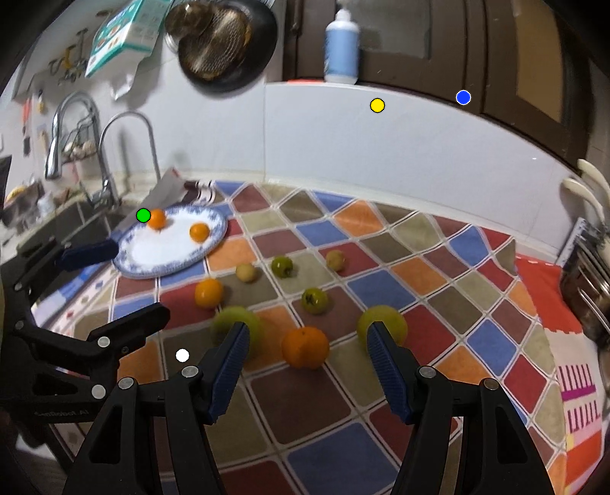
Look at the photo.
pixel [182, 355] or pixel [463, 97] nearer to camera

Pixel [182, 355].

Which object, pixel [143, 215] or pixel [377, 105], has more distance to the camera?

Pixel [143, 215].

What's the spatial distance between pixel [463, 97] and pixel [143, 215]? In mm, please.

678 millimeters.

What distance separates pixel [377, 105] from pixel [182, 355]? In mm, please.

442 millimeters.

